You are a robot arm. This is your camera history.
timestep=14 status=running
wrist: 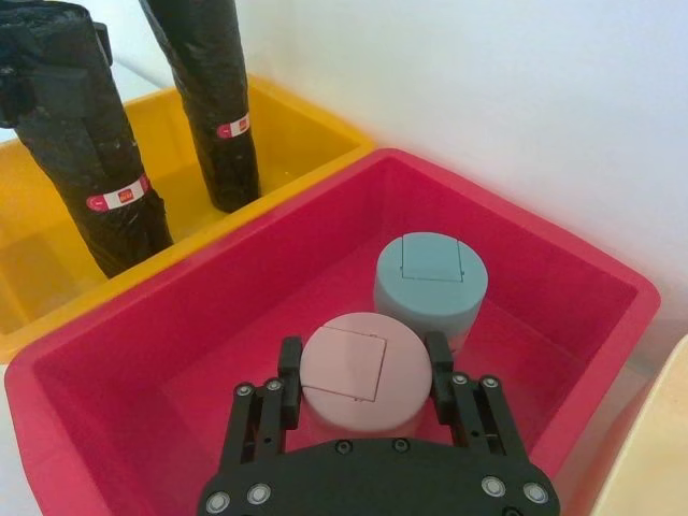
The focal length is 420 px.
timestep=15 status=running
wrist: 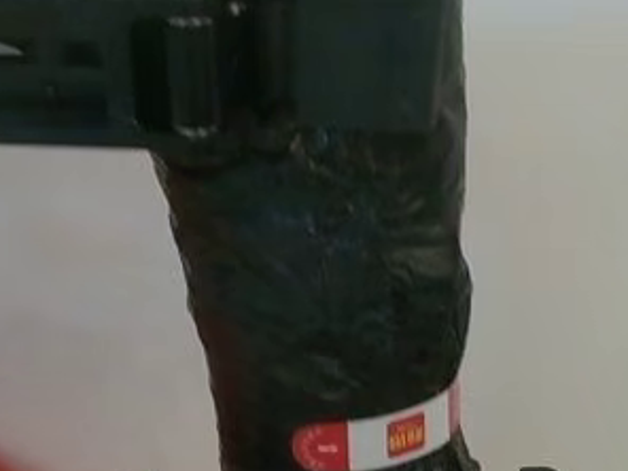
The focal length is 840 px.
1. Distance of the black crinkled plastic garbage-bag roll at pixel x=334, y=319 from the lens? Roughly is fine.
About 12 cm
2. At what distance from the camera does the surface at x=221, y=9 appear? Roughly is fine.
About 10 cm
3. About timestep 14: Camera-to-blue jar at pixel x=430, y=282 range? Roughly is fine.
About 19 cm
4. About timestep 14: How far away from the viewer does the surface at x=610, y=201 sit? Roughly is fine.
About 22 cm
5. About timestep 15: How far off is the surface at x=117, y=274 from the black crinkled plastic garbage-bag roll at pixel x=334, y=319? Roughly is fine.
About 25 cm
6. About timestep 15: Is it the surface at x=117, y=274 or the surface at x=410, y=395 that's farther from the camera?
The surface at x=117, y=274
